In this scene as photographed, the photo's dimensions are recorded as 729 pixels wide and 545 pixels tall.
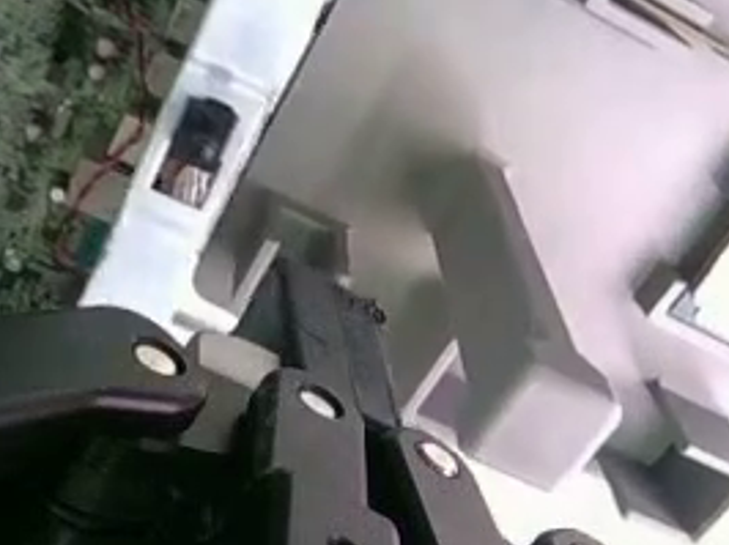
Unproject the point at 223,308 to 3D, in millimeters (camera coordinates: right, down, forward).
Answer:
(-51, 13, 388)

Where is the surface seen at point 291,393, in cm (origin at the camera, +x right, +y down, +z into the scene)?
(-0.8, 1.4, 12.2)

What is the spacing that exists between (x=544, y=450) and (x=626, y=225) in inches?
5.91

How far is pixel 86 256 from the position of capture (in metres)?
0.362

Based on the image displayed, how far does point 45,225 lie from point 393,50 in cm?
12.7

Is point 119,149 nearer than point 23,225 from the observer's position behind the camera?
Yes

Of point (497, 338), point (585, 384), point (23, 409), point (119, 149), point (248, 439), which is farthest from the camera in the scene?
point (119, 149)

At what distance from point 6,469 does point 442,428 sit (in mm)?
293

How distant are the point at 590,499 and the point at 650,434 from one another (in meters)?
0.040

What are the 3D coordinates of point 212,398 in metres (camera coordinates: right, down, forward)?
(-0.017, 0.014, 0.122)

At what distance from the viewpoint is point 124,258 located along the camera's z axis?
0.651ft

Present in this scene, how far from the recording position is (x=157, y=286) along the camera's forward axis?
7.94 inches

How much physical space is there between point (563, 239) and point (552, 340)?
12.9 cm

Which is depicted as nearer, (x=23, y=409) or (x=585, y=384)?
(x=23, y=409)

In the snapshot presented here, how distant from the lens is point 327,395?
12.8 centimetres

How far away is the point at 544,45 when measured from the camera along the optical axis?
355 millimetres

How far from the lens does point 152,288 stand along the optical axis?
0.202m

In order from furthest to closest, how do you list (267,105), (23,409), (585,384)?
(585,384), (267,105), (23,409)

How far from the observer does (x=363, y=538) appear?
0.320ft

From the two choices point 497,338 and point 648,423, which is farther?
point 648,423

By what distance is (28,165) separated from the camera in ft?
1.140

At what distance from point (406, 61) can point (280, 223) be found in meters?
0.065

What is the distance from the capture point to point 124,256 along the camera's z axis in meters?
0.198
